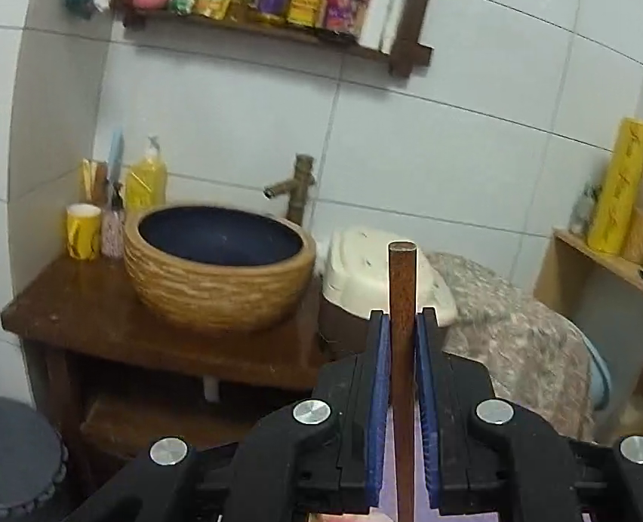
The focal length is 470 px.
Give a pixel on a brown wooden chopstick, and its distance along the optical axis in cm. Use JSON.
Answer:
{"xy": [403, 302], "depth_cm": 11.8}

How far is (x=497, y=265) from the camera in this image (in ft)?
4.142

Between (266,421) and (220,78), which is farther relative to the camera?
(220,78)

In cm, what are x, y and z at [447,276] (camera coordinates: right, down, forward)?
(28.8, 3.8, 103.6)

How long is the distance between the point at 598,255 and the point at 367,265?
2.182 feet

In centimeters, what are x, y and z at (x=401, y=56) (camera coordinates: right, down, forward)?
(17.4, -46.7, 97.4)

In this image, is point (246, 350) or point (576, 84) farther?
point (576, 84)

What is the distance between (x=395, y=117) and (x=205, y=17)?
0.516m

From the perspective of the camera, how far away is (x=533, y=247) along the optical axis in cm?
125.3

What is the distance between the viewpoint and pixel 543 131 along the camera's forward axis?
1.122 m

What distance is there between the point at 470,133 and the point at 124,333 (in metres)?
0.931

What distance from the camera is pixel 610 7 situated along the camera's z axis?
3.241 ft

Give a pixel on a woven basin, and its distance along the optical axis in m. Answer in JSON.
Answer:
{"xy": [222, 274], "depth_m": 0.736}

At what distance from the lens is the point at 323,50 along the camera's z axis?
1016 mm

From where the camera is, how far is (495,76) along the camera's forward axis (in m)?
1.060

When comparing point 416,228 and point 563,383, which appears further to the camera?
point 416,228

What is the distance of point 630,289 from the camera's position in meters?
1.102

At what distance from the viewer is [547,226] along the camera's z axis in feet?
4.034
